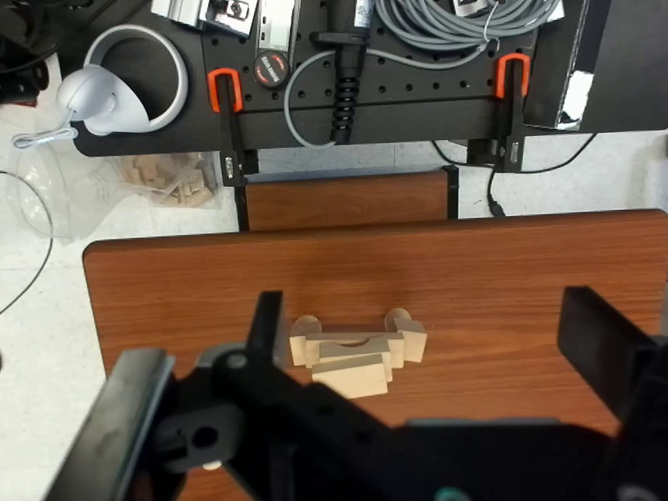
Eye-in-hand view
Along the camera's viewing axis, the spot at 663,231 is 51.1 cm out.
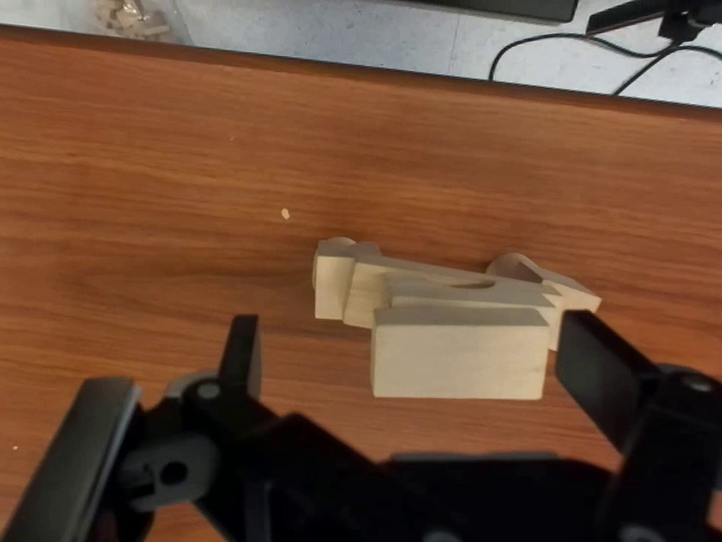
Along the camera's viewing axis, the block at 459,362 is 19.2 cm out.
